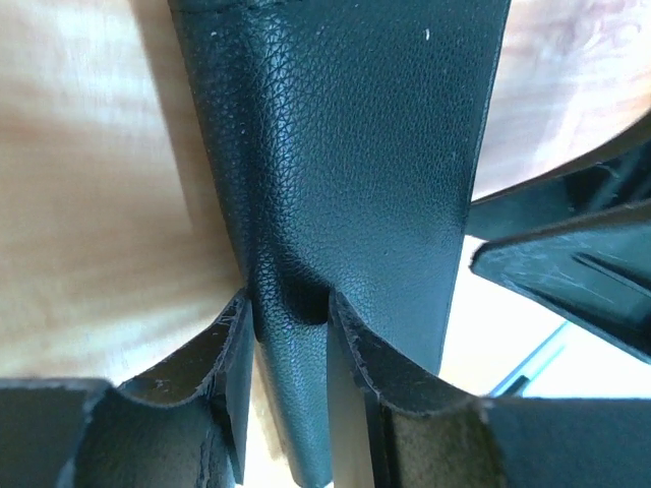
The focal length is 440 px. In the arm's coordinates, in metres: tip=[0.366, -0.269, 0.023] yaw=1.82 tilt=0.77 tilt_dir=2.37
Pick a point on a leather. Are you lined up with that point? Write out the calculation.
Leather: at (288, 305)
Where the gripper would land if lowered straight down: (290, 299)
Error right in the image: about -0.006 m
Error up in the image: about 0.005 m
Image right, in the arm's axes = (cos(yaw), sin(yaw)) = (cos(1.82), sin(1.82)) = (-0.247, 0.969)
Image up, in the arm's axes = (-sin(yaw), cos(yaw)) = (-0.969, -0.247)
Move = error right * image right + error up * image up = -0.006 * (-0.247, 0.969) + 0.005 * (-0.969, -0.247) = (-0.003, -0.007) m
Goal = tip + move = (0.366, -0.269) + (-0.003, -0.007) = (0.363, -0.276) m
Distance to move = sqrt((-0.003)^2 + (-0.007)^2) = 0.008 m
Lined up (within 0.02 m)? 0.008 < 0.02, so yes
